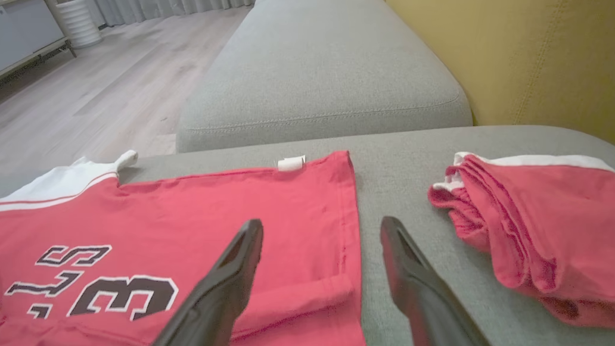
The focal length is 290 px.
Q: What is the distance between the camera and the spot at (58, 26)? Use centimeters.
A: 240.2
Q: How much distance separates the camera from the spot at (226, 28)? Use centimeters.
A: 258.0
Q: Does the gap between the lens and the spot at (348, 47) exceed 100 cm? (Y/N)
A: N.
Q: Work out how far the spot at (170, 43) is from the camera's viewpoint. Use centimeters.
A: 245.0
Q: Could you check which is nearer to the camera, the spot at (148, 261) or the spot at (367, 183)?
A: spot at (148, 261)
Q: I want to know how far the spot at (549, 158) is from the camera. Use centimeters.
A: 24.7
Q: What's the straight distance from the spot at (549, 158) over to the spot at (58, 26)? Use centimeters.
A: 326.9
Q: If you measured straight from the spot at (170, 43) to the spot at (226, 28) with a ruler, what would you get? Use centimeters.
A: 46.7
